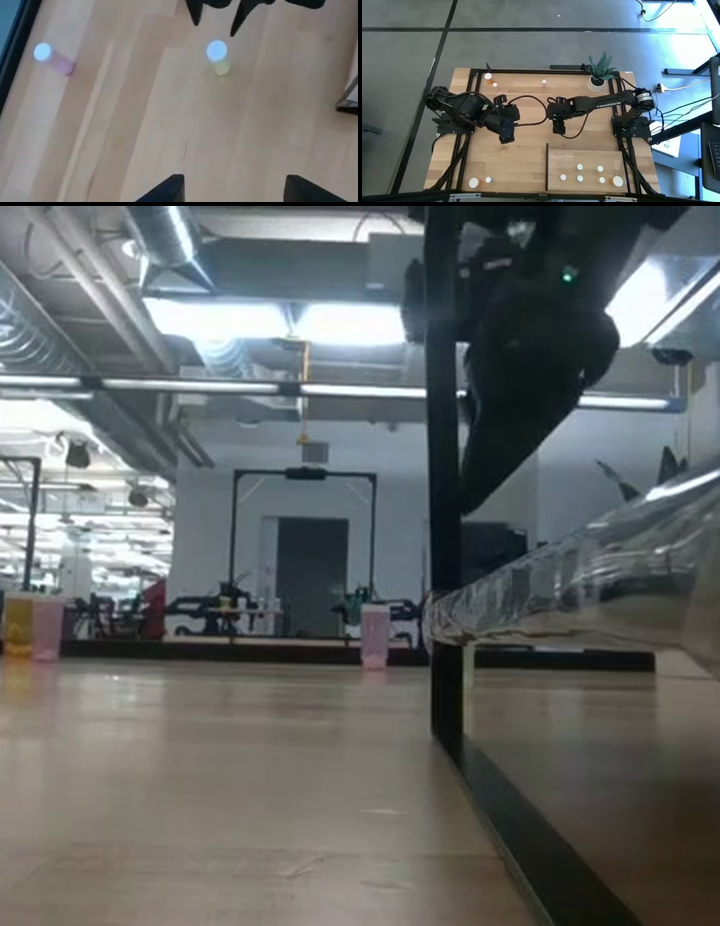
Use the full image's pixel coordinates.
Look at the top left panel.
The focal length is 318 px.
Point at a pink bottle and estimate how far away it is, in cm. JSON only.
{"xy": [52, 58], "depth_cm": 45.1}
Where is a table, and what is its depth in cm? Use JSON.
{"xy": [212, 166], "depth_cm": 43.0}
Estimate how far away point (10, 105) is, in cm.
50.9
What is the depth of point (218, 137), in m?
0.44
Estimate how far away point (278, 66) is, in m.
0.44
